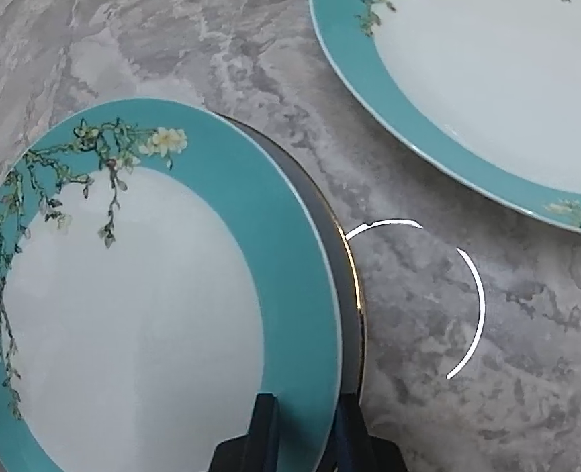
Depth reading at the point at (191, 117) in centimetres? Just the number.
14.3
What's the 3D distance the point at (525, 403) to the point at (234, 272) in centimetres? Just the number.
11.0
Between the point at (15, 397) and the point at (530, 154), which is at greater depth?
point at (15, 397)
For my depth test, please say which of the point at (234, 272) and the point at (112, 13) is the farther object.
point at (112, 13)
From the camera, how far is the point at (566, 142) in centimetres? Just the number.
13.3
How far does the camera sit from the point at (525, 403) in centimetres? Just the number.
11.4
